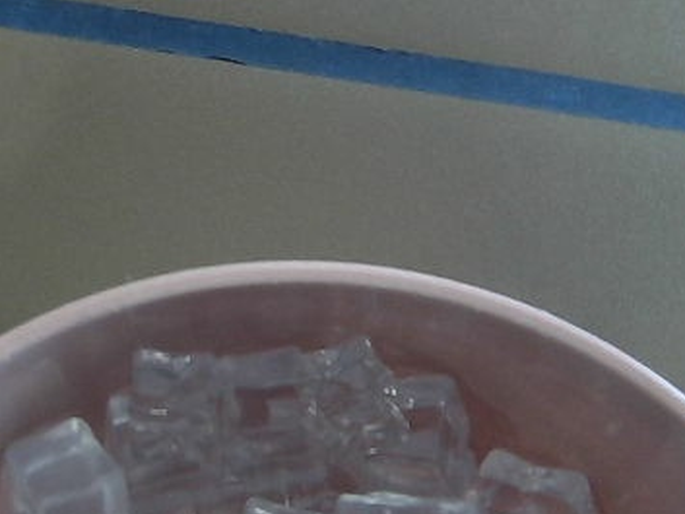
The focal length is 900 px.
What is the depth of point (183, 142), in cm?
24.3
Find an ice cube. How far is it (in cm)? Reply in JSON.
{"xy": [66, 487], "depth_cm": 19.7}
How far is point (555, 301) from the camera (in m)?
0.24
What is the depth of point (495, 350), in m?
0.16
